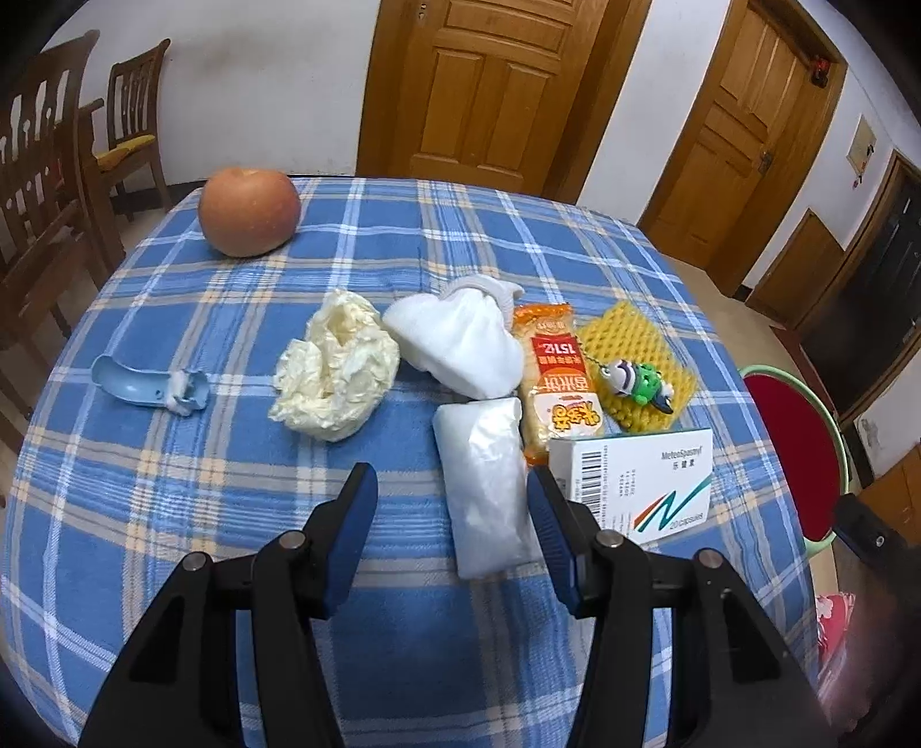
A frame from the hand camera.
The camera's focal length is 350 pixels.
width of the white cloth at pixel (x=461, y=340)? Roughly is fine. Say it as you would aloud.

fifty-two millimetres

What depth does the camera see the orange snack packet at pixel (x=553, y=374) at? Roughly is fine. Say it as you would aloud.

one hundred sixty-two millimetres

Which is farther away in this picture, the white cloth at pixel (x=461, y=340) or the apple at pixel (x=249, y=210)?

the apple

Measure how far the white medicine box at pixel (x=639, y=484) and the crumpled cream-coloured wrapper at pixel (x=337, y=369) are from each other. Roughly is fine. Say it as you would aloud.

one hundred twenty-six millimetres

Tell me how far into the scene the worktop at pixel (x=173, y=507) sits, measured from the camera. Roughly is fine. Say it as you would aloud.

one hundred eight millimetres

